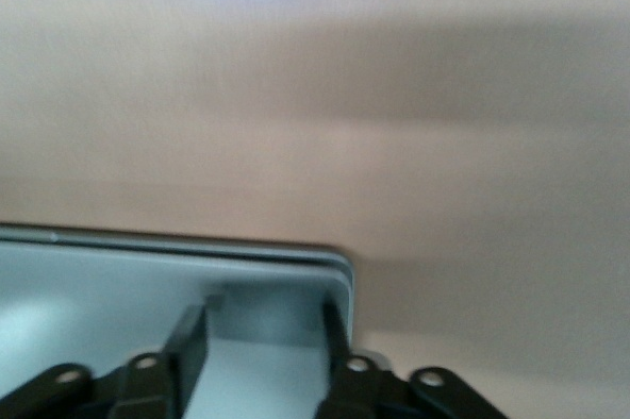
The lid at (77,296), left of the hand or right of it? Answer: left
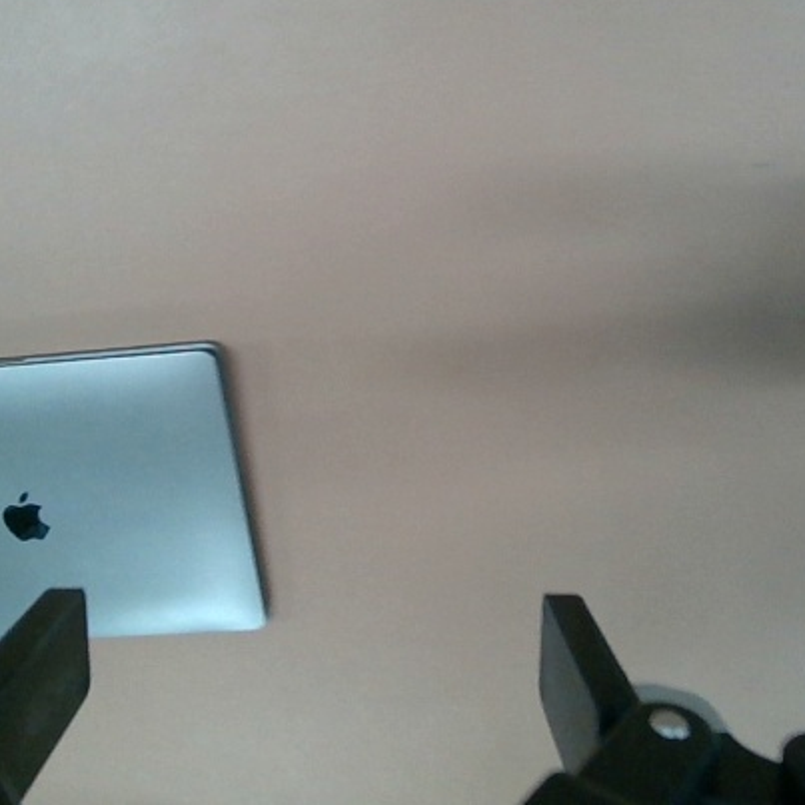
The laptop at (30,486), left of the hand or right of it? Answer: left
